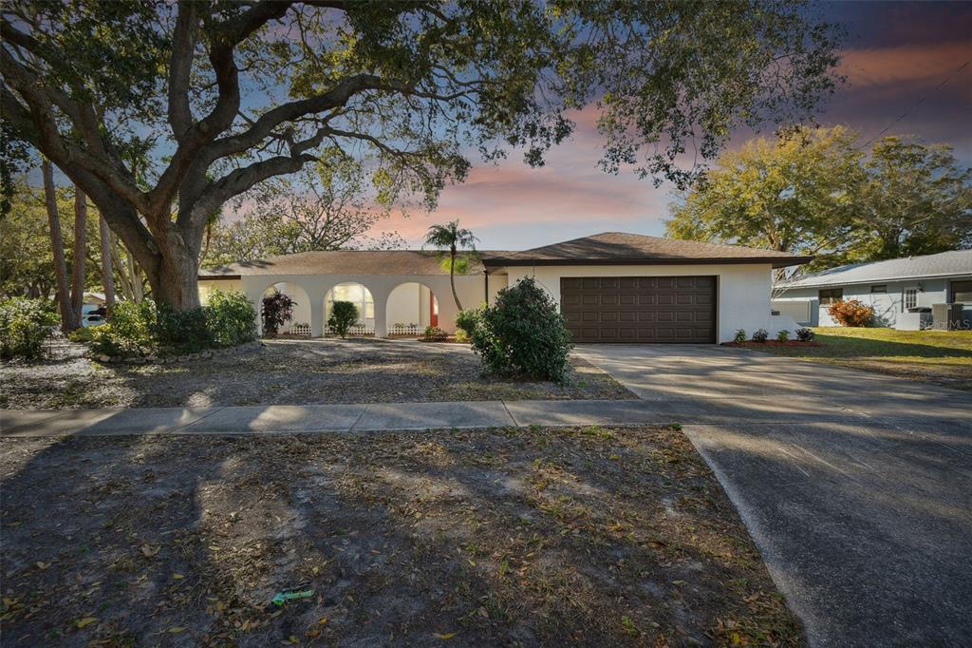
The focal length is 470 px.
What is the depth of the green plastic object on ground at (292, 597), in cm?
238.9
